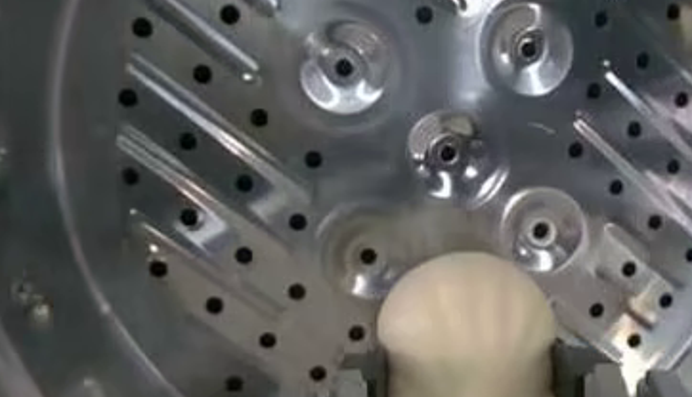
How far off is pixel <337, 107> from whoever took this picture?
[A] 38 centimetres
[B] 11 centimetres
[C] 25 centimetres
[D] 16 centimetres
[C]
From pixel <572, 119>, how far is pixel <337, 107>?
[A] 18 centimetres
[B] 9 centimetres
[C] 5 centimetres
[B]
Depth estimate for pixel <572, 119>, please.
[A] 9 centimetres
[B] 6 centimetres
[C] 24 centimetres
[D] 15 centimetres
[C]
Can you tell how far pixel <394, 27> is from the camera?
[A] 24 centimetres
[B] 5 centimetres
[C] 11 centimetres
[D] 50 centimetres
[A]
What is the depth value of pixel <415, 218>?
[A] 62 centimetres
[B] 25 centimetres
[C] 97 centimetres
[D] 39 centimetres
[B]
